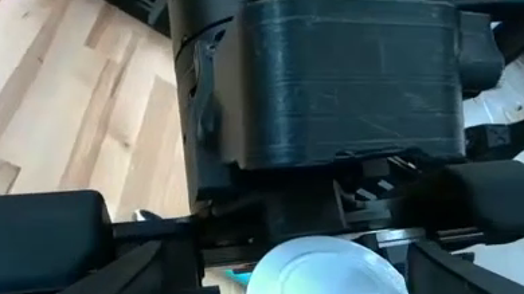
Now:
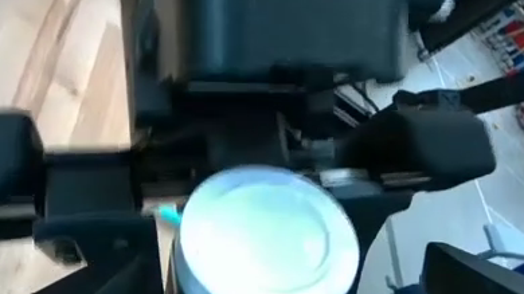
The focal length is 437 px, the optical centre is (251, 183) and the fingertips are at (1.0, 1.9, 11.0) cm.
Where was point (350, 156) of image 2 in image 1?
[405, 215]
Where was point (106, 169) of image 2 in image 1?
[171, 242]
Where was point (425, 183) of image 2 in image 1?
[483, 237]
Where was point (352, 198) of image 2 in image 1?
[409, 258]
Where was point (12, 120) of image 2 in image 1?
[85, 198]
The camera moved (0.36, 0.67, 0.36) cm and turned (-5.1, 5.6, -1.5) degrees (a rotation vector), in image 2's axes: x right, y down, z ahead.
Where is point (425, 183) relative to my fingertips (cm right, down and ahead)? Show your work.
In image 1: (483, 237)
Lens distortion: small
Without the rotation = (483, 237) rotated by (5.1, -5.6, 1.5) degrees = (428, 201)
Shift in y = 201 − 183 = 18 px
Pixels from centre = 201 − 183 = 18 px
Depth = (focal length × move down − pixels from centre × move ahead) / shift = (437 × 0.67 − 18 × 0.36) / 18 = (292.79 − 6.48) / 18 = 286.31 / 18 = 15.9 cm
Right of the camera = (x − centre x) × depth / focal length = (425 − 251) × 15.9 / 437 = 6.3 cm
Down from the camera = (y − centre y) × depth / focal length = (183 − 183) × 15.9 / 437 = 0.0 cm
From the fingertips = (right, down, depth) − fingertips = (6.3, 0.0, 15.9) − (1.0, 1.9, 11.0) = (5.3, -1.9, 4.9) cm
Is that point where the fingertips would close? no
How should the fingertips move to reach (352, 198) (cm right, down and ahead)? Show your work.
In image 1: (409, 258)
Lens distortion: small, but there's too little parallax to triangulate reliably
Depth ≈ 12.8 cm
Right of the camera = (x − centre x) × depth / focal length = (352 − 251) × 12.8 / 437 = 3.0 cm
Down from the camera = (y − centre y) × depth / focal length = (198 − 183) × 12.8 / 437 = 0.4 cm
From the fingertips = (right, down, depth) − fingertips = (3.0, 0.4, 12.8) − (1.0, 1.9, 11.0) = (2.0, -1.5, 1.8) cm
Is that point where the fingertips would close? no
